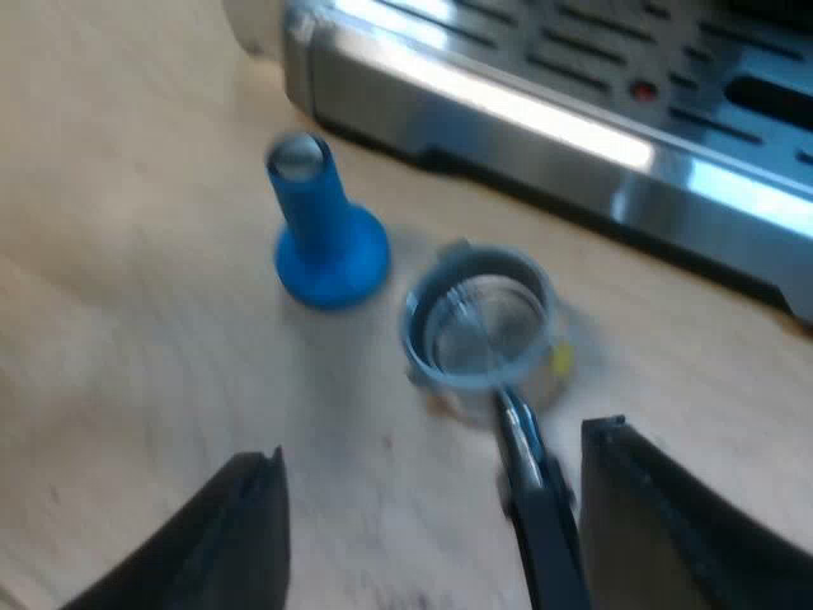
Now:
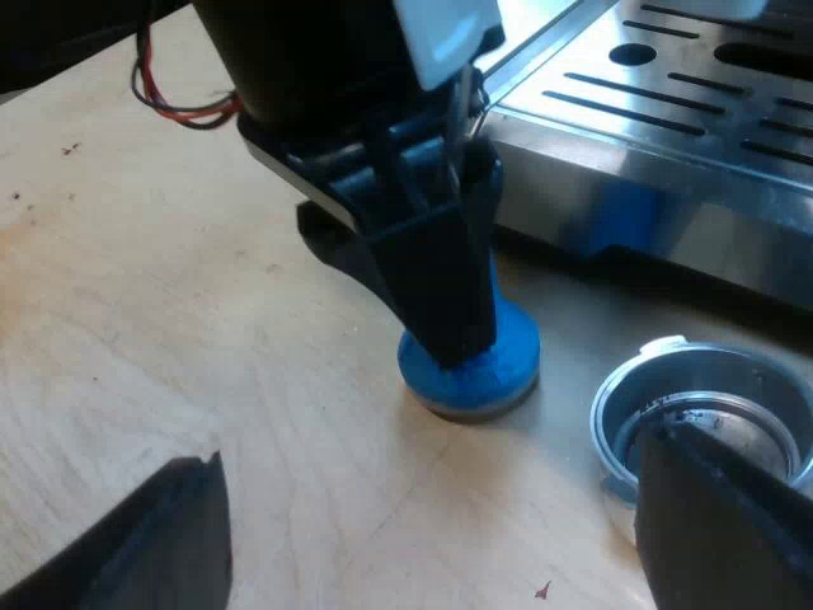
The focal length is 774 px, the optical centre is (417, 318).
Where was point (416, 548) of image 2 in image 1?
[292, 413]
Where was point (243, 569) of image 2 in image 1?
[158, 442]
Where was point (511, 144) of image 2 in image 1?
[344, 55]
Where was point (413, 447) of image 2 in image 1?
[285, 332]
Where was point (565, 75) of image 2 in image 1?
out of view
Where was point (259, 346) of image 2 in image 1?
[142, 247]
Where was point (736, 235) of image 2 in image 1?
[527, 144]
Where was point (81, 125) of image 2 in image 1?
out of view
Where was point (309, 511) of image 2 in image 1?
[205, 391]
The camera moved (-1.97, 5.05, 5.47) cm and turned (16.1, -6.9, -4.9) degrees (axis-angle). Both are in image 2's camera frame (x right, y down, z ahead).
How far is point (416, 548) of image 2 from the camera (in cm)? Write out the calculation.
Same point in image 1: (292, 413)
Lens distortion: small
With the camera's turn undone = (292, 413) rotated by (-16.1, 6.9, 4.9) degrees = (363, 637)
Parallax in y = 637 − 548 = 89 px
Pixels from centre = 637 − 318 = 319 px
Depth = (focal length × move down − pixels from centre × move ahead) / parallax = (774 × 5.05 − 319 × 5.47) / 89 = (3908.7 − 1744.93) / 89 = 2163.77 / 89 = 24.3 cm
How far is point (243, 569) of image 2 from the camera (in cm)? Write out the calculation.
Same point in image 1: (158, 442)
Lens distortion: small
With the camera's turn undone = (158, 442) rotated by (-16.1, 6.9, 4.9) degrees = (222, 653)
Parallax in y = 653 − 569 = 84 px
Pixels from centre = 653 − 318 = 335 px
Depth = (focal length × move down − pixels from centre × move ahead) / parallax = (774 × 5.05 − 335 × 5.47) / 84 = (3908.7 − 1832.45) / 84 = 2076.25 / 84 = 24.7 cm
